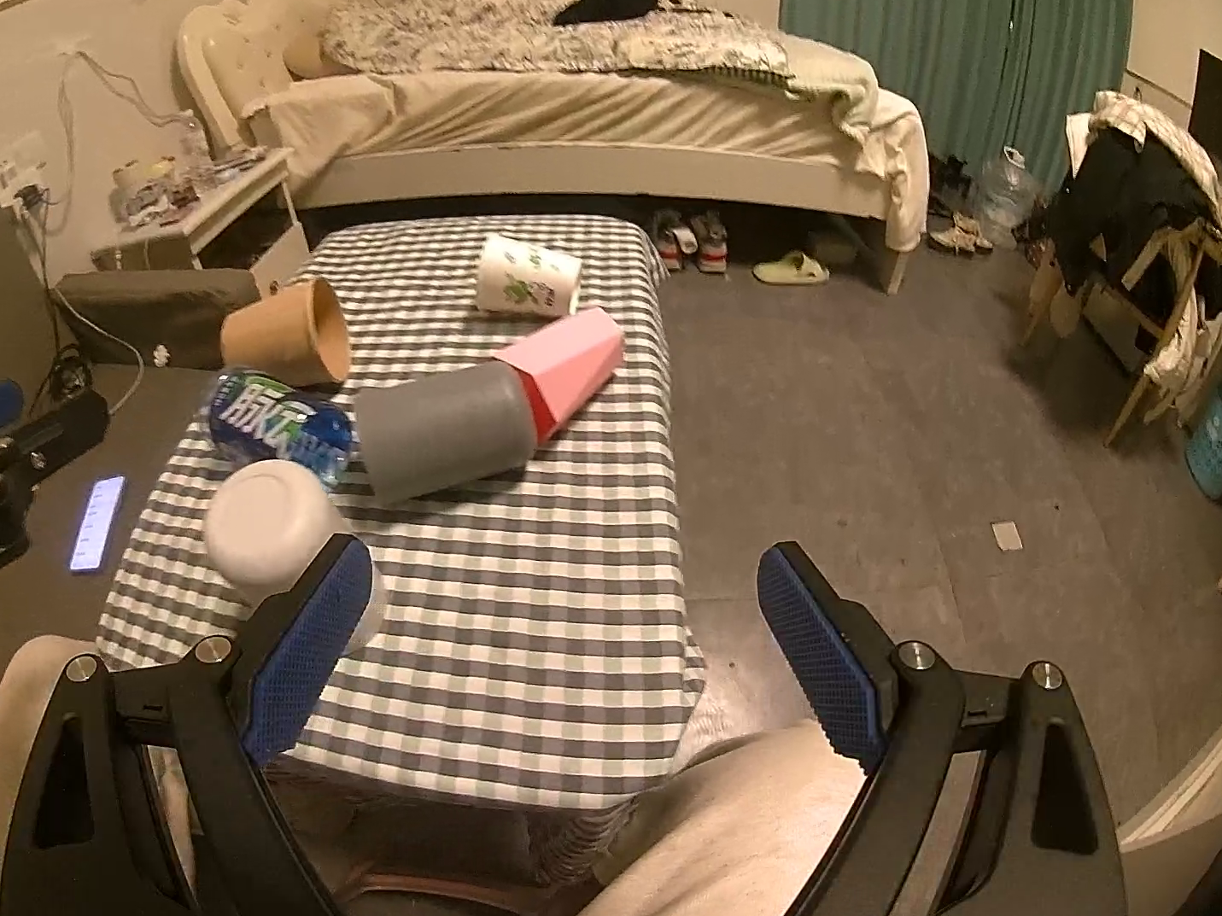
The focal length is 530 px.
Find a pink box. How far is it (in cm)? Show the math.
Location: (569, 357)
Opposite edges: (548, 325), (588, 400)
Size in pixels = √((588 - 548)² + (400 - 325)²) = 85 px
Physical size ≈ 5.8 cm
Depth = focal length × physical size / size in pixels = 530 × 5.8 / 85 = 36.2 cm
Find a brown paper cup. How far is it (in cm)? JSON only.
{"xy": [294, 334], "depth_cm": 35.0}
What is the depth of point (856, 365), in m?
1.18
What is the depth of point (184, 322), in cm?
71.5
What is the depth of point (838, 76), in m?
1.02
